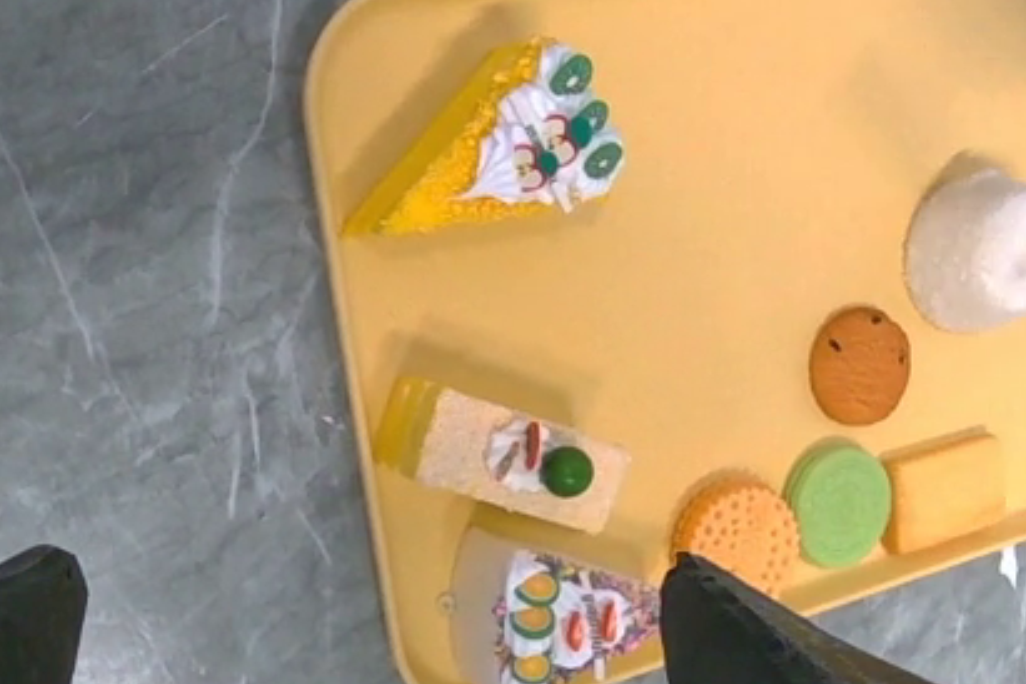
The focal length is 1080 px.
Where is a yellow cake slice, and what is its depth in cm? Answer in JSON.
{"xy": [517, 151], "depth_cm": 28.2}
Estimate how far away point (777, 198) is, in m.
0.362
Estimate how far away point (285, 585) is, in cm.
32.0
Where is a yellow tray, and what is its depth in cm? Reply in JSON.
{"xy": [805, 68], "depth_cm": 35.7}
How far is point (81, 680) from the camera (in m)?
0.302
